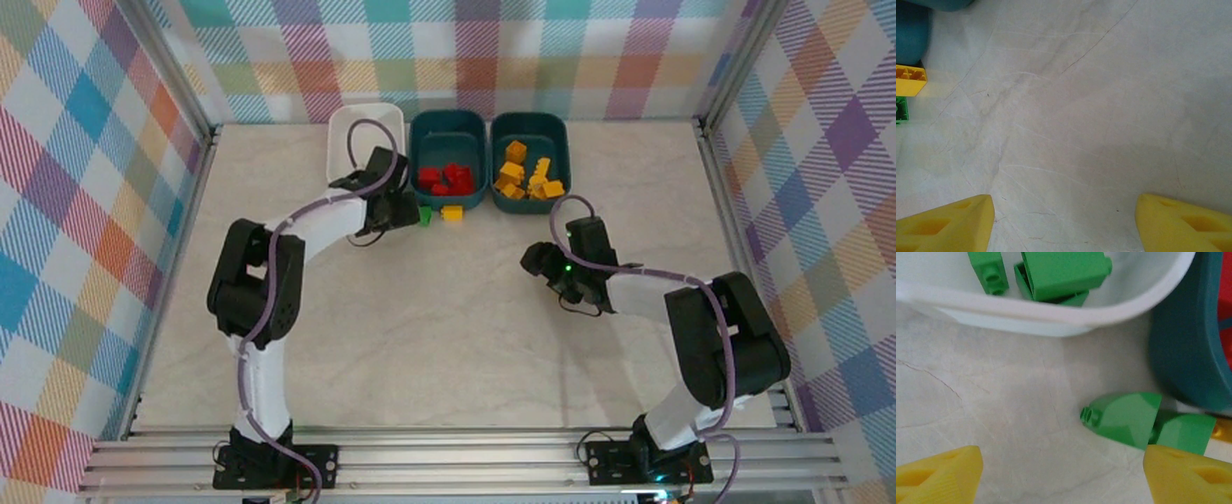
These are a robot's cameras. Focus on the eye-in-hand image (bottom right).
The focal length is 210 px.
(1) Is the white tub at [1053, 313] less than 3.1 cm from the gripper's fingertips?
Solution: no
